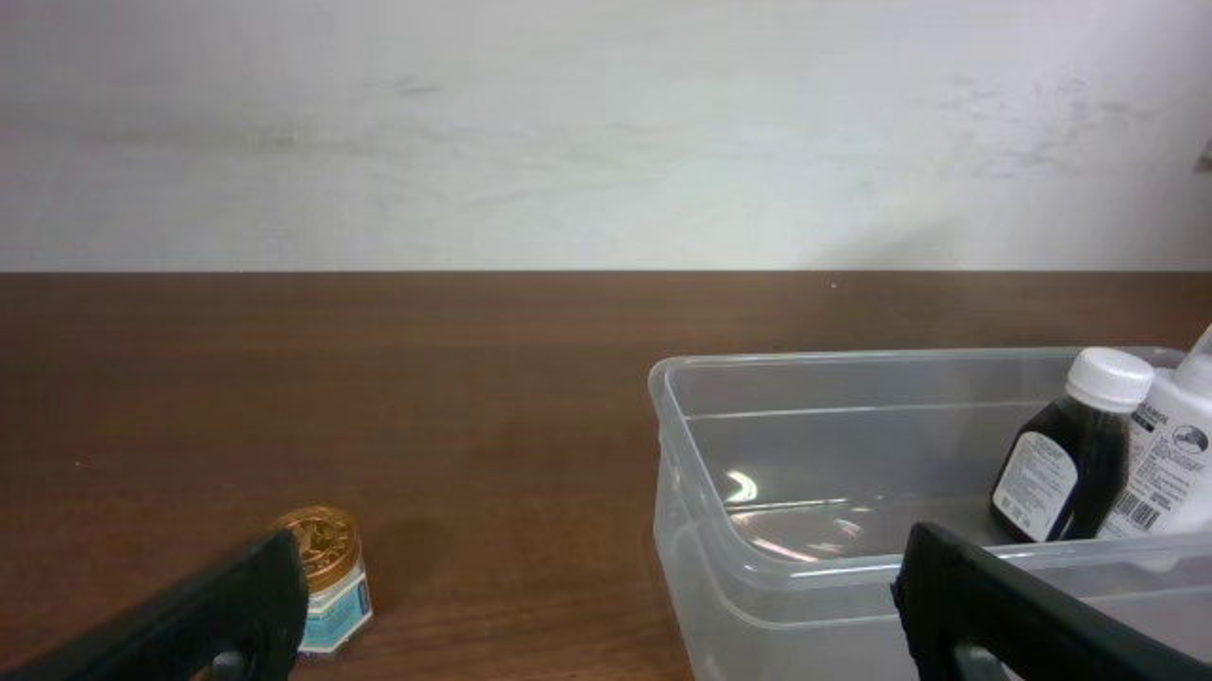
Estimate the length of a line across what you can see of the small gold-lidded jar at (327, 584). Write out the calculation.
True size ≈ 5.9 cm
Edges: (311, 508), (340, 645)
Size in pixels = sqrt((340 - 311)^2 + (645 - 508)^2) = 140 px
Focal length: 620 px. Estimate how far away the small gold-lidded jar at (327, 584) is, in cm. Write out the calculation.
Distance from the camera = focal length * true size / size in pixels = 620 * 5.9 / 140 = 26.1 cm
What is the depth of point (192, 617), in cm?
7.0
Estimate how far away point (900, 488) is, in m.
0.36
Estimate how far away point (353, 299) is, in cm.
54.1
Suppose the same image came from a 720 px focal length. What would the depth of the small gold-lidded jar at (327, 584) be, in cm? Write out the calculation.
Distance from the camera = focal length * true size / size in pixels = 720 * 5.9 / 140 = 30.3 cm
